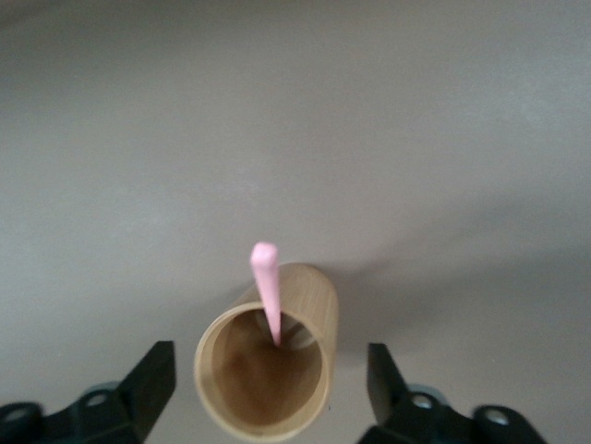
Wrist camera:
Aiming the tool tip at the tan cup located at column 267, row 398 without moving forward requires 0.009m left and 0.067m down.
Aligning the claw with the chopstick located at column 265, row 283 in the end effector's frame takes 0.001m left and 0.041m up.
The camera is separated from the tan cup located at column 267, row 398 by 0.241m.
